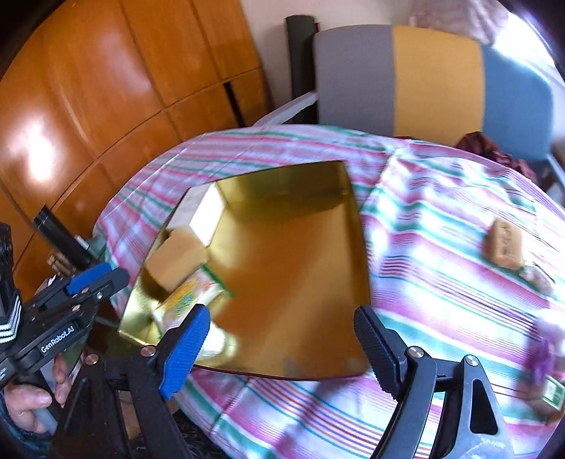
- camera depth of the spot at x=337, y=215: 30 cm
- camera proximity the spot at x=313, y=97 vs the spot at x=219, y=282: the spot at x=219, y=282
- farther from viewpoint the spot at x=380, y=295 vs the spot at x=128, y=232: the spot at x=128, y=232
- est. distance the spot at x=313, y=97 to the spot at x=219, y=282: 97 cm
- range to the spot at x=234, y=280: 27 cm
